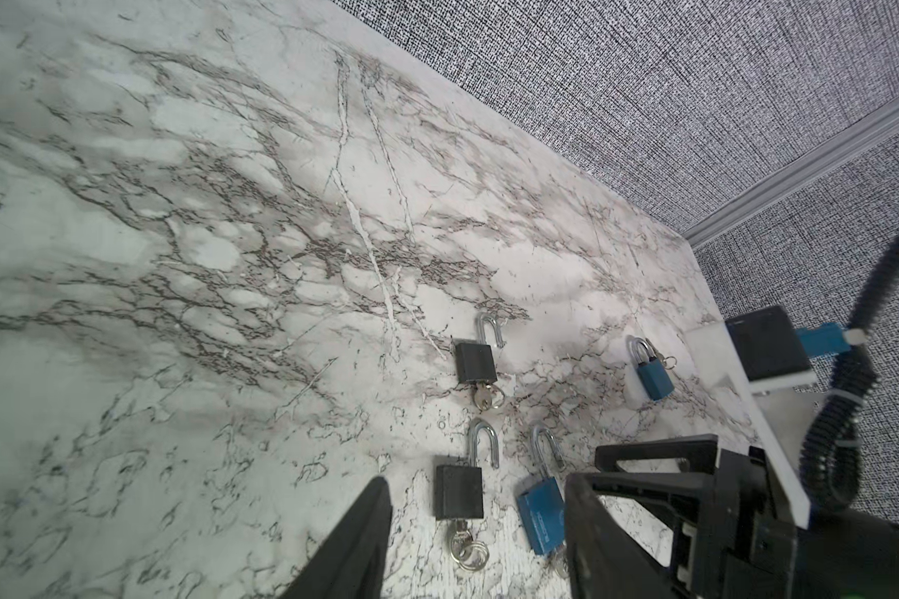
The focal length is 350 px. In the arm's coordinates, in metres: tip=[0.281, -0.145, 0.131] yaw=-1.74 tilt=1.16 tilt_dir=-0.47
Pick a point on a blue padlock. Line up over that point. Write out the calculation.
Blue padlock: pixel (541, 503)
Going straight down, the gripper lands at: (331, 525)
Error right in the image: about 0.136 m
Error up in the image: about 0.014 m
Image right, in the arm's axes = (cos(yaw), sin(yaw)) = (cos(-1.74), sin(-1.74)) = (-0.168, -0.986)
Image up, in the arm's axes = (-sin(yaw), cos(yaw)) = (0.986, -0.168)
Move = error right * image right + error up * image up = 0.136 * (-0.168, -0.986) + 0.014 * (0.986, -0.168) = (-0.009, -0.136) m
New position = tip + move = (0.281, -0.145) + (-0.009, -0.136) = (0.272, -0.281) m
Length of the move = sqrt((-0.009)^2 + (-0.136)^2) = 0.136 m
Lined up to begin with (within 0.02 m)? 0.136 >= 0.02, so no
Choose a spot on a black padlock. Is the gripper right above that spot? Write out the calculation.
Black padlock: pixel (476, 361)
Going straight down, the gripper lands at: (331, 525)
Error right in the image: about 0.083 m
Error up in the image: about 0.101 m
Image right, in the arm's axes = (cos(yaw), sin(yaw)) = (cos(-1.74), sin(-1.74)) = (-0.168, -0.986)
Image up, in the arm's axes = (-sin(yaw), cos(yaw)) = (0.986, -0.168)
Move = error right * image right + error up * image up = 0.083 * (-0.168, -0.986) + 0.101 * (0.986, -0.168) = (0.086, -0.099) m
New position = tip + move = (0.281, -0.145) + (0.086, -0.099) = (0.367, -0.244) m
Length of the move = sqrt(0.086^2 + (-0.099)^2) = 0.131 m
Lined up (within 0.02 m)? 0.131 >= 0.02, so no
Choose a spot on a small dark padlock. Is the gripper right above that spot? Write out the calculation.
Small dark padlock: pixel (458, 484)
Going straight down, the gripper lands at: (331, 525)
Error right in the image: about 0.069 m
Error up in the image: about 0.021 m
Image right, in the arm's axes = (cos(yaw), sin(yaw)) = (cos(-1.74), sin(-1.74)) = (-0.168, -0.986)
Image up, in the arm's axes = (-sin(yaw), cos(yaw)) = (0.986, -0.168)
Move = error right * image right + error up * image up = 0.069 * (-0.168, -0.986) + 0.021 * (0.986, -0.168) = (0.009, -0.072) m
New position = tip + move = (0.281, -0.145) + (0.009, -0.072) = (0.290, -0.217) m
Length of the move = sqrt(0.009^2 + (-0.072)^2) = 0.073 m
Lined up (within 0.02 m)? 0.073 >= 0.02, so no
